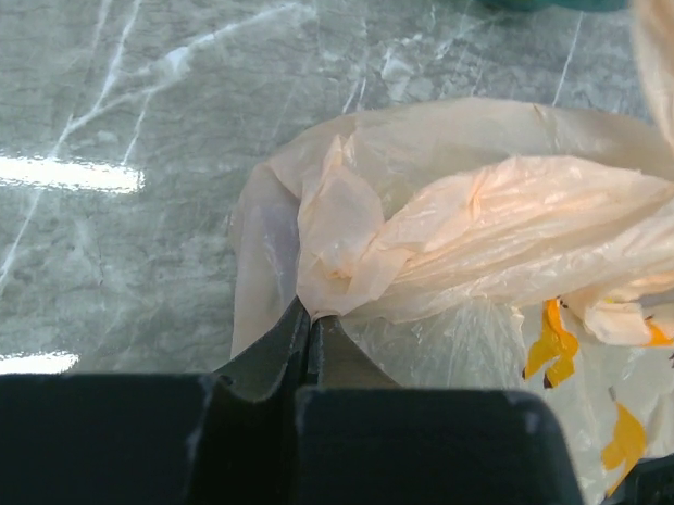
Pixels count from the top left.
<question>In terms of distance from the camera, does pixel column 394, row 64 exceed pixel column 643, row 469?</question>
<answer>no</answer>
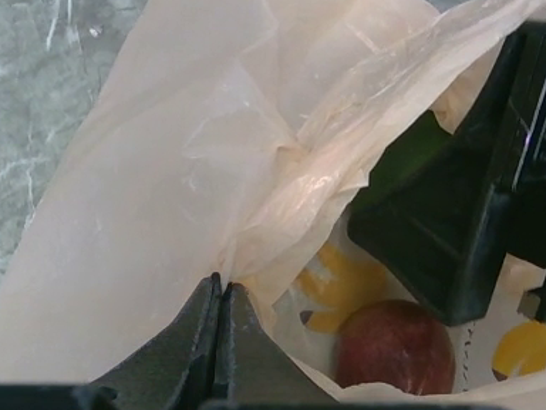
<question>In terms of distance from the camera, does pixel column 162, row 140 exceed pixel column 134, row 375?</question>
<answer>yes</answer>
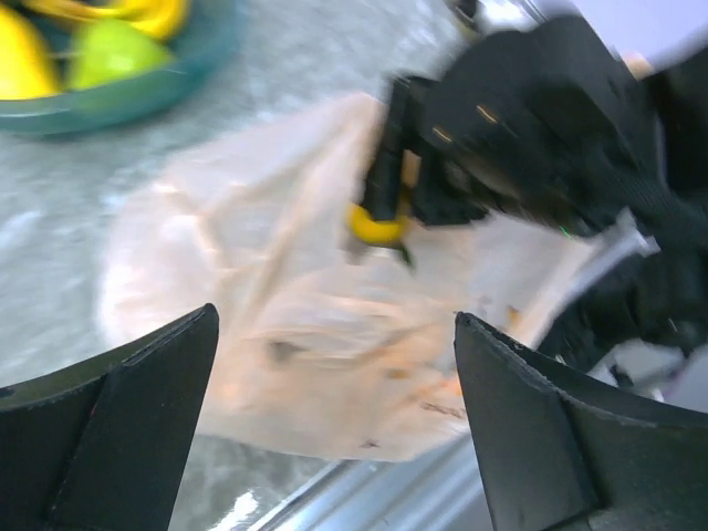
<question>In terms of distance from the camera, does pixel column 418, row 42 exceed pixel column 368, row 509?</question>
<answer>yes</answer>
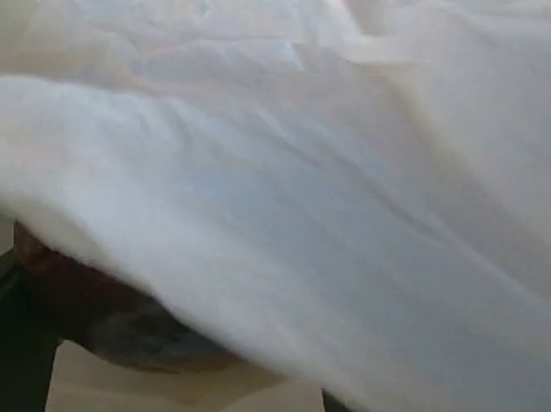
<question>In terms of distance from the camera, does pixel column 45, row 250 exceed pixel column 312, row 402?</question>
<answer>no</answer>
